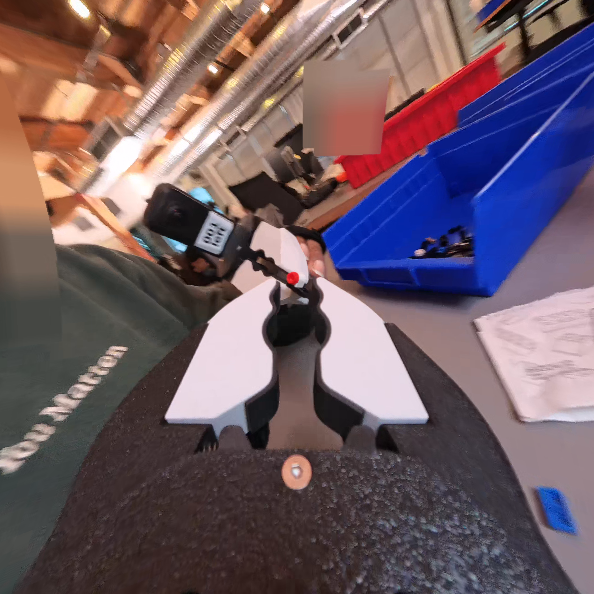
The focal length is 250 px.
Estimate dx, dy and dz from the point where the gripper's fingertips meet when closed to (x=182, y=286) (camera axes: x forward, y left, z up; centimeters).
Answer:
(28.8, 19.9, 0.9)

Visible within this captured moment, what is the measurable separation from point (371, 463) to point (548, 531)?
141 mm

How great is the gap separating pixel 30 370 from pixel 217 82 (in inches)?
233.87

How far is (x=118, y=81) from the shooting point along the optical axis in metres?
3.22

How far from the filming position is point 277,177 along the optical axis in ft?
16.09

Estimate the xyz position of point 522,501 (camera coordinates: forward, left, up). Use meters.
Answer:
(0.049, -0.044, -0.040)

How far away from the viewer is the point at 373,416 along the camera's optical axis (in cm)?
6.4

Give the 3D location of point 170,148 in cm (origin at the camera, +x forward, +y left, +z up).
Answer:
(488.5, 249.0, 292.0)

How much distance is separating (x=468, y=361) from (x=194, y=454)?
0.22m

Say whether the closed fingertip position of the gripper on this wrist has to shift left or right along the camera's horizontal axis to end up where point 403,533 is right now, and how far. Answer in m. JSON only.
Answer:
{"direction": "right", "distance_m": 0.018}

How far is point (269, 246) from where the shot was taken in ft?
0.64

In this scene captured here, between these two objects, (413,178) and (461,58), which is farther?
(461,58)

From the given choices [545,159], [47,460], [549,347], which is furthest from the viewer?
[545,159]

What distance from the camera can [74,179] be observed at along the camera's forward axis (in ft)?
12.94

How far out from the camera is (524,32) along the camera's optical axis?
8.371 feet

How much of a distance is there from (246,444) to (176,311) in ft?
1.28

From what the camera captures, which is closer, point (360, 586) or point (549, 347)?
point (360, 586)

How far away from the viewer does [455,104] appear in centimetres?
60.4

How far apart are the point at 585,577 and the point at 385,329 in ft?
0.43

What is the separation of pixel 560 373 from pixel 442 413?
15.5 centimetres

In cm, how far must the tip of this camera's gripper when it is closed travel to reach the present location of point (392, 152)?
71.5

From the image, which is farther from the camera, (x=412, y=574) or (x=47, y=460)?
(x=47, y=460)

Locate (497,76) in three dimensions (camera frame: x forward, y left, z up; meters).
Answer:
(0.567, -0.457, 0.501)

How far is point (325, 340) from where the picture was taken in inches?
3.63

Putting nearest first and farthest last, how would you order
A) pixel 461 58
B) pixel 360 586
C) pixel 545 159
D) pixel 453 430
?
pixel 360 586, pixel 453 430, pixel 545 159, pixel 461 58

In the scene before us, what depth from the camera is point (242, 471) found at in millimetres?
50

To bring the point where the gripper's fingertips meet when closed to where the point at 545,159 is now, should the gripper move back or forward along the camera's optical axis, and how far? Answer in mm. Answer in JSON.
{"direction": "forward", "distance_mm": 85}
